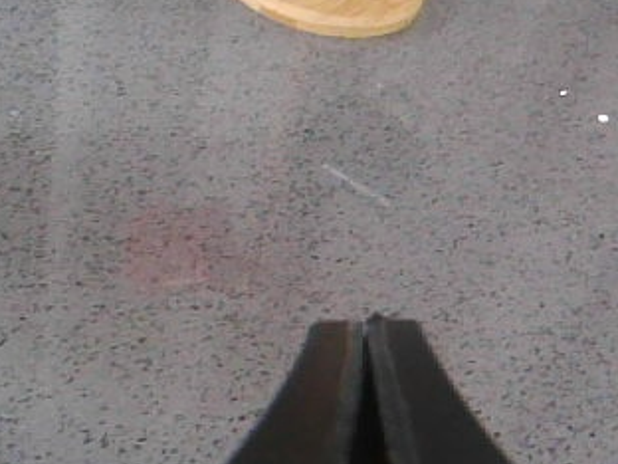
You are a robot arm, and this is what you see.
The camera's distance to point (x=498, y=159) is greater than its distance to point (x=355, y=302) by 0.091 meters.
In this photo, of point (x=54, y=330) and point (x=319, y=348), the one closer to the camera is point (x=319, y=348).
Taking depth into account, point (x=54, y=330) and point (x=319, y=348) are 0.283 meters apart.
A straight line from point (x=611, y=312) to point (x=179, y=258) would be 0.193 meters long.
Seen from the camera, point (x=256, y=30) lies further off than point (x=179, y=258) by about 0.132 meters.
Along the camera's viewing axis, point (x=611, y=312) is 0.437 meters out.
